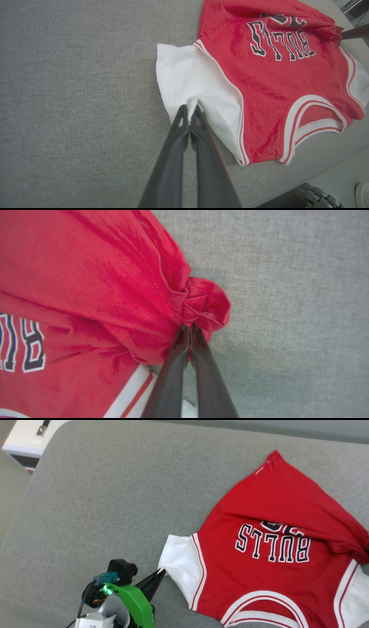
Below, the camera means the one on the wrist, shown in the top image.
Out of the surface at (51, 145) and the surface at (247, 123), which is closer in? the surface at (51, 145)
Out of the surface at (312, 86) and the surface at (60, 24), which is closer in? the surface at (60, 24)
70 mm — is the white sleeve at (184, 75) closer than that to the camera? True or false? false
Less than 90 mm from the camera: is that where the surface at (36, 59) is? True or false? false
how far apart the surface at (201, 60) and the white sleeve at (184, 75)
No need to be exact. 33 mm
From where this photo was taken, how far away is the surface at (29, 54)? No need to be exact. 140 mm
